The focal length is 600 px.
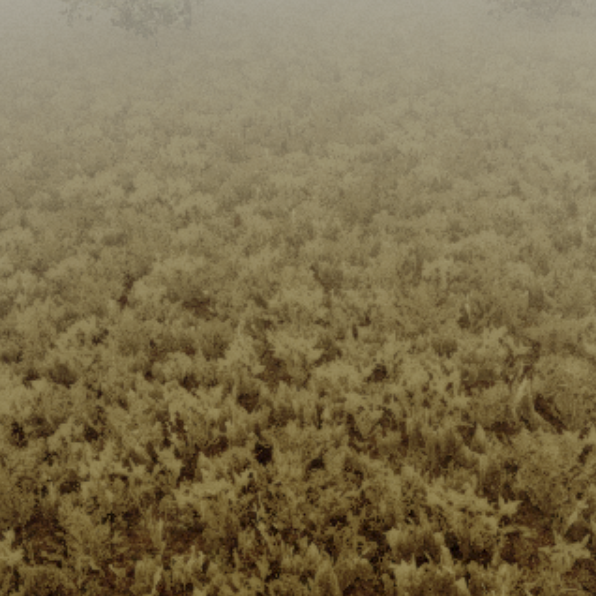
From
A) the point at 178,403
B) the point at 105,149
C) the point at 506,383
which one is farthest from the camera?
the point at 105,149

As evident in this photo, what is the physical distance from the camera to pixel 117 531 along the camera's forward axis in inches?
203

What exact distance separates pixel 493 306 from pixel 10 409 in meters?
4.99

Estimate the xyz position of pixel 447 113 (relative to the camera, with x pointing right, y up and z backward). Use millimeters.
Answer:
(3266, 4149, -13091)

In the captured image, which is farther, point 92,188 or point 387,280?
point 92,188

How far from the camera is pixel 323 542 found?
5017 mm

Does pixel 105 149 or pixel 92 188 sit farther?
pixel 105 149

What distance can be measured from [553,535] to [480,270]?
309 cm

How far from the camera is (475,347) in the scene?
6.30 metres

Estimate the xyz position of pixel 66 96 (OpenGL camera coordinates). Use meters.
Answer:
(-6.72, 5.88, -16.40)

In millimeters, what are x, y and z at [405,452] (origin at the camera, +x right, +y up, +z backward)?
(954, -1352, -5713)

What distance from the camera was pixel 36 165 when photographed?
1211 cm

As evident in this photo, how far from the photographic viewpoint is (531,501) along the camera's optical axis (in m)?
4.99

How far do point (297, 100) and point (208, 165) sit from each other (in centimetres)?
375

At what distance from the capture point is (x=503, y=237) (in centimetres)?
794

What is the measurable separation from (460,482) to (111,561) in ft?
9.43

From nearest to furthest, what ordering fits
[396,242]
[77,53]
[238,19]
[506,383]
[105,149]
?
1. [506,383]
2. [396,242]
3. [105,149]
4. [77,53]
5. [238,19]

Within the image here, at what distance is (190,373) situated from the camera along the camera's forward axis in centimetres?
646

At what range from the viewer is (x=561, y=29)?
18.9 m

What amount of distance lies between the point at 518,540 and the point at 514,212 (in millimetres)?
4877

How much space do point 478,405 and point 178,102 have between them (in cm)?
1175

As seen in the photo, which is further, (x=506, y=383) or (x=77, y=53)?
(x=77, y=53)

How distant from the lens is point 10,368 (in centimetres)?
662
